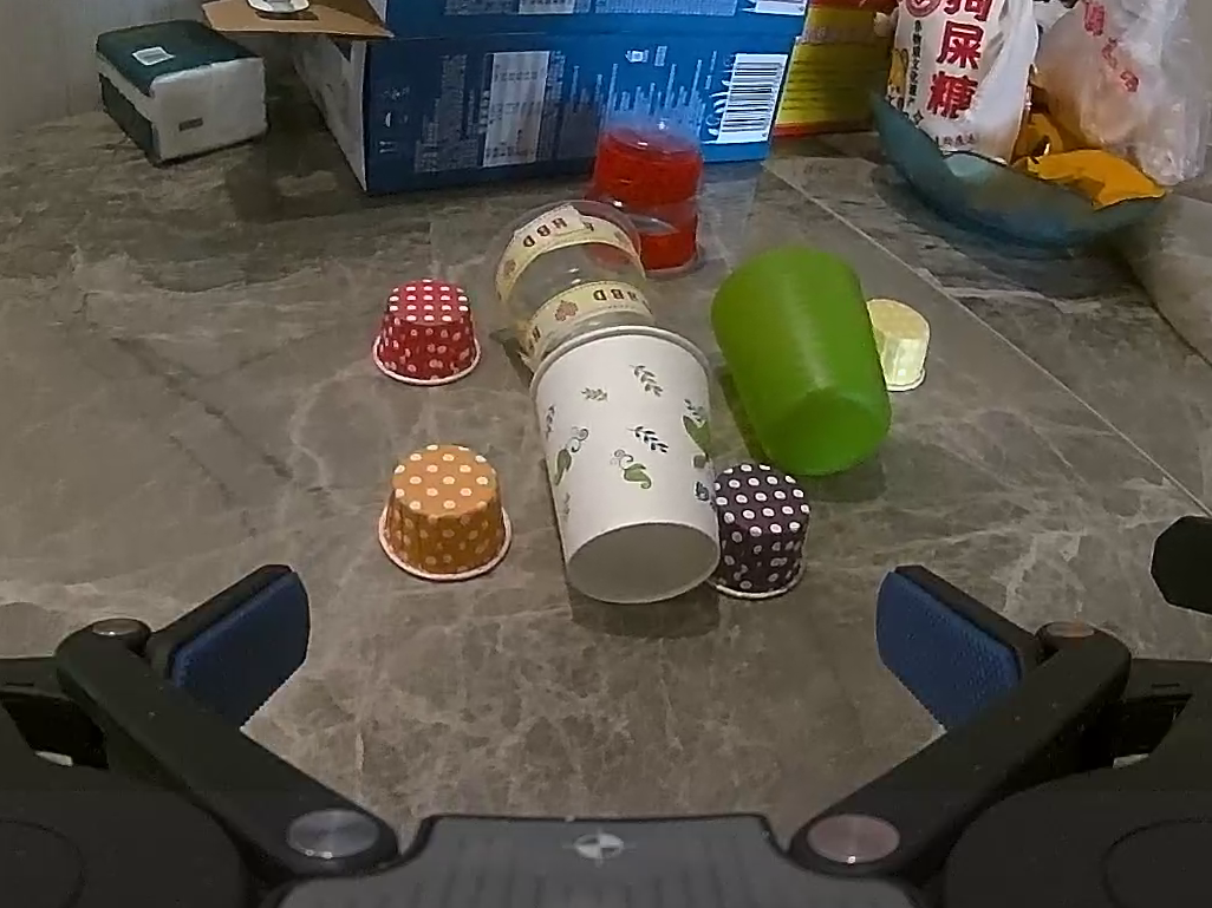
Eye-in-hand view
Q1. distance from the green plastic cup @ (805,363) to the tissue pack @ (181,91)? Tell me briefly.
A1. Around 43.1 centimetres, point to point.

Q2. What's your best estimate of how long the green plastic cup @ (805,363) is? Answer in a sentence.
A2. I'd guess 10.3 centimetres.

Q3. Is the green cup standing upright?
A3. No, the green cup is lying on its side.

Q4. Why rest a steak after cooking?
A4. To keep it juicy

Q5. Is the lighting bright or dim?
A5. Dim

Q6. What's the grasp width for the green plastic cup @ (805,363)? Tell me briefly.
A6. 6.7 centimetres or so.

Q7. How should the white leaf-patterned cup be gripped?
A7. Gently, to avoid crushing it

